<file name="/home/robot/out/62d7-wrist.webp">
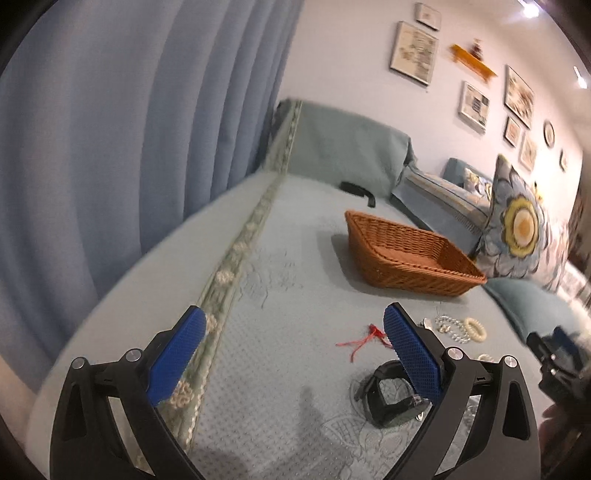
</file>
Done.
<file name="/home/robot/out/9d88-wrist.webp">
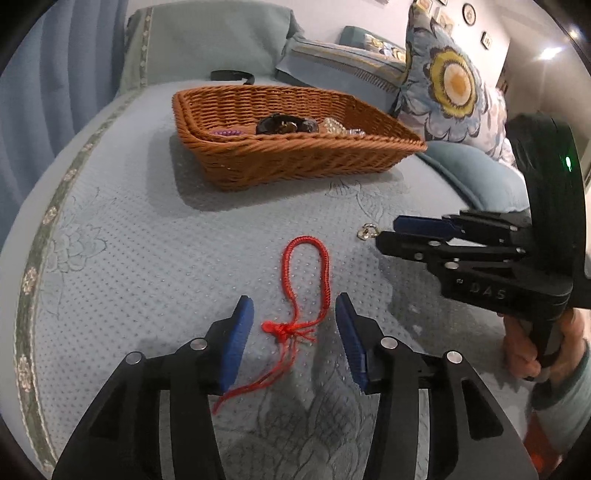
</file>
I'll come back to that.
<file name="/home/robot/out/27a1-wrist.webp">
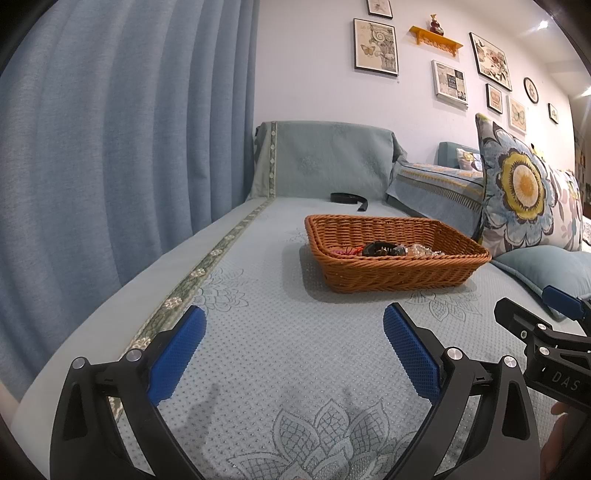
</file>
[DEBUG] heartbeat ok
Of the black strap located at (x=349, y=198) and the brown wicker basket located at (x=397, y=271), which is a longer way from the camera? black strap
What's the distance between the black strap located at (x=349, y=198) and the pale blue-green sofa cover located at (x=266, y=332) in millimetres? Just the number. 961
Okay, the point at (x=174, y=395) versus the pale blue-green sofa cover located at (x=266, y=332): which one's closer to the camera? point at (x=174, y=395)
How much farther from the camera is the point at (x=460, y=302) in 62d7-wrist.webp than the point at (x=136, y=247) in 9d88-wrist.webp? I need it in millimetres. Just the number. 218
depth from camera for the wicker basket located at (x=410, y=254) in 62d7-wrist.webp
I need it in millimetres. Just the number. 467
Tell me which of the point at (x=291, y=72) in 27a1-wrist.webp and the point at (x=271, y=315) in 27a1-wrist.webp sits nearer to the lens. point at (x=271, y=315) in 27a1-wrist.webp
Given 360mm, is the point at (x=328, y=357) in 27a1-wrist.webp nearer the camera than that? yes
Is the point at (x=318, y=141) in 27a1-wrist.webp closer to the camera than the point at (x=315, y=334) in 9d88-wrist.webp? no
